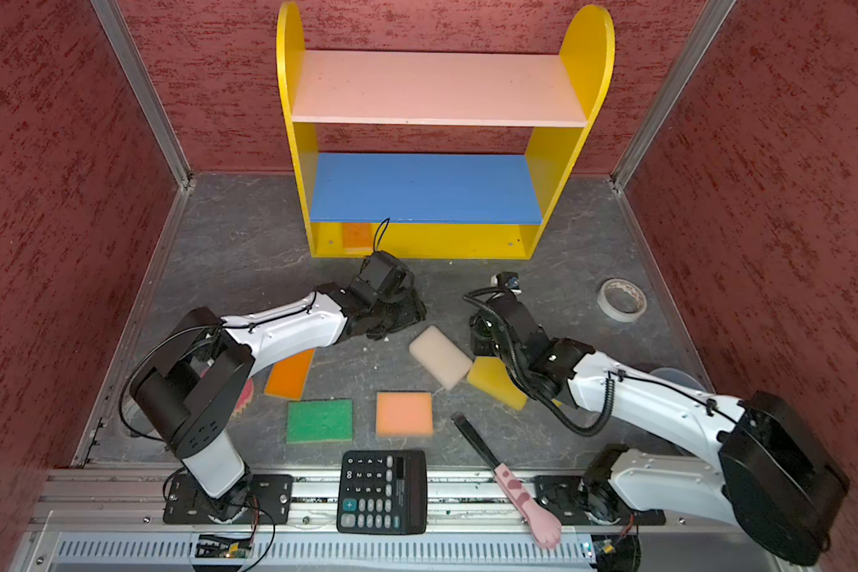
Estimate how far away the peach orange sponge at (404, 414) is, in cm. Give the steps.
Endpoints: (374, 414), (433, 414)
True size ≈ 10.7 cm
Apparent size = 433 − 374 = 59 px
Focal length ≈ 460 px
Depth = focal length × true size ÷ apparent size = 460 × 10.7 ÷ 59 = 83.4 cm
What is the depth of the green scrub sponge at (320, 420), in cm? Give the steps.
Endpoints: (285, 420), (354, 420)
True size ≈ 12.3 cm
Apparent size = 354 − 285 = 69 px
Depth = focal length × true size ÷ apparent size = 460 × 12.3 ÷ 69 = 82.0 cm
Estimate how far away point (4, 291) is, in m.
0.682
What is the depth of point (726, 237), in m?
0.903
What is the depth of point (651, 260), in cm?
113.9
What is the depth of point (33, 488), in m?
0.742
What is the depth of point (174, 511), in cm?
73.5
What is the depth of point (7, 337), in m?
0.684
